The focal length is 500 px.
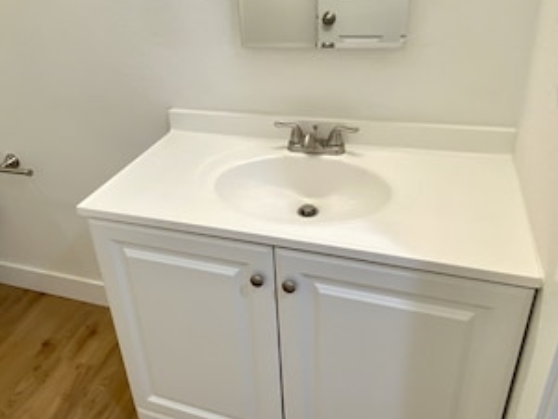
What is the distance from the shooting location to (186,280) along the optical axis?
3.60 ft

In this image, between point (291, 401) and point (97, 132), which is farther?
point (97, 132)

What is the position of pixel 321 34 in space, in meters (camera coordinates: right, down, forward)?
(0.10, -0.44, 1.20)

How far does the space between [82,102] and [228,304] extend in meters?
0.86

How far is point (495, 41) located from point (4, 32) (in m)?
1.40

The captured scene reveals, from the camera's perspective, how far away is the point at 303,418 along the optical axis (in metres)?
1.22

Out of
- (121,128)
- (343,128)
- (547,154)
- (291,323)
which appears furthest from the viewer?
(121,128)

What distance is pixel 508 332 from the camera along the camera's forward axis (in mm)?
910

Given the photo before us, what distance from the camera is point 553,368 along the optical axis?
0.69 metres

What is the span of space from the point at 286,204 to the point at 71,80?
80 centimetres

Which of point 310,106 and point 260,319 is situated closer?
point 260,319

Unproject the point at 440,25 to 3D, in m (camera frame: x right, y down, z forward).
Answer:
(0.37, -0.43, 1.14)

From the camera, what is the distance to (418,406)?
1076 mm

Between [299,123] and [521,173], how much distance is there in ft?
1.75

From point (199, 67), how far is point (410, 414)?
38.9 inches

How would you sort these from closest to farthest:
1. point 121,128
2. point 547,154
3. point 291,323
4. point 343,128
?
point 547,154 → point 291,323 → point 343,128 → point 121,128

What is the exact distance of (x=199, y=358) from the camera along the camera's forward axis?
1226 mm

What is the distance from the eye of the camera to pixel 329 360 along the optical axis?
1092mm

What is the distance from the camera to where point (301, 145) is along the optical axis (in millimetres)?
1270

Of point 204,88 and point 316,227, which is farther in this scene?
point 204,88

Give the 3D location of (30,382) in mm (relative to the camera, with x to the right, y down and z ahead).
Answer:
(-830, 567, 1667)

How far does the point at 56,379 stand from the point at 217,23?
4.17ft

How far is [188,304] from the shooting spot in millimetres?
1138
